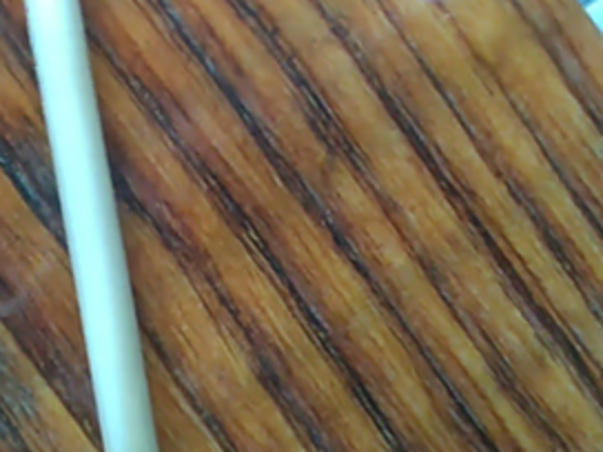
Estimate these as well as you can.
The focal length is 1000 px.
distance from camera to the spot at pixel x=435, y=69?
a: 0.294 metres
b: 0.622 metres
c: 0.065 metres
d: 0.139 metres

a

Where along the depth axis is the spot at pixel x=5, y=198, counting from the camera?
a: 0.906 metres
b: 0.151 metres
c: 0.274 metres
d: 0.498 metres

c

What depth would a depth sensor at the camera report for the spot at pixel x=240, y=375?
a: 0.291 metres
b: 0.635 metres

a

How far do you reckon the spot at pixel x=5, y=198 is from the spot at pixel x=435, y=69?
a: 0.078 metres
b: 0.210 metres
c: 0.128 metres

c

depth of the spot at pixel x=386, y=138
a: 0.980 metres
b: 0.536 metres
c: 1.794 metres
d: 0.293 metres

d

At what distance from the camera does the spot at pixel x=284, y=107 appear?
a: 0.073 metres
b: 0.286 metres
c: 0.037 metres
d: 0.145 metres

b

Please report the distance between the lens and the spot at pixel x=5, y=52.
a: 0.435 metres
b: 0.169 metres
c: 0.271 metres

c

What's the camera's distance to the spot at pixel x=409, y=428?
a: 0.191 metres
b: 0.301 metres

b

